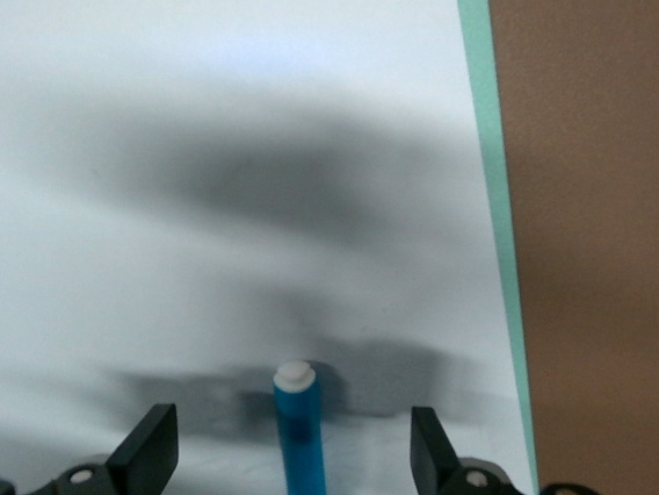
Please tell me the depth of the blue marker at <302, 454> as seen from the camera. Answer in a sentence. Its depth is about 16.6 cm.
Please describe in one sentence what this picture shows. A blue cylindrical object with a white top, resembling a marker, appears between two black gripper fingers over a shadowed white surface edged by a green strip, with a brown surface to the right.
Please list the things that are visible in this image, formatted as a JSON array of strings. ["blue cylindrical object with a white top", "two black gripper fingers", "white surface", "green strip along the edge of the white surface", "brown surface"]
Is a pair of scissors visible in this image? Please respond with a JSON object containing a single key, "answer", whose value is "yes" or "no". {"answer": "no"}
